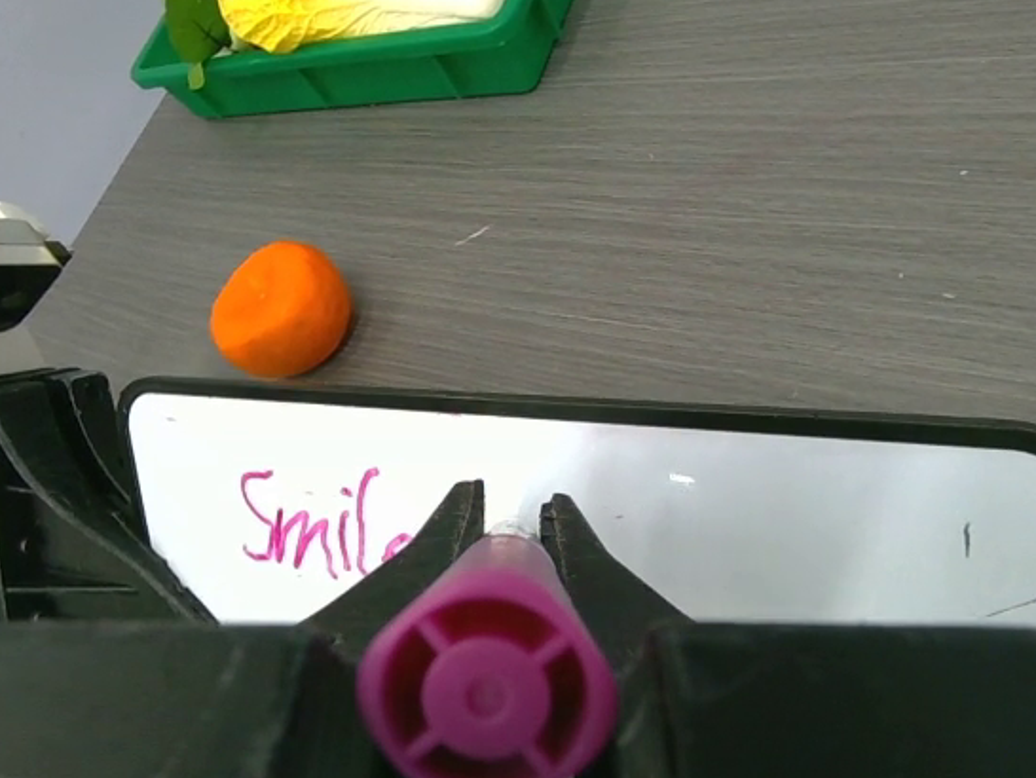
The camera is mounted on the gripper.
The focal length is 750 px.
**Along the viewing direction, how far away is the magenta-ended marker?**
4.7 centimetres

**Which is nearest the camera out of the orange and the magenta-pink handwritten script?**
the magenta-pink handwritten script

**Verify: width of the orange > 4 centimetres? Reply YES or NO.**
YES

